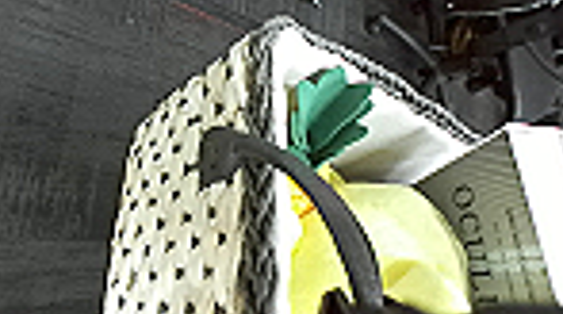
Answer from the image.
So which is further, the spot at <112, 193> or the spot at <461, 97>?
Answer: the spot at <461, 97>
Tell me if the spot at <67, 174> is nearer to the camera than 100 cm. Answer yes or no.
Answer: yes
From the camera, how far is the spot at <105, 112>, in centimetres?
Answer: Around 72.1 cm.
Find the distance between the spot at <67, 174> and the spot at <461, 97>. Give it in centimetres.
Answer: I'd say 186.6 cm.
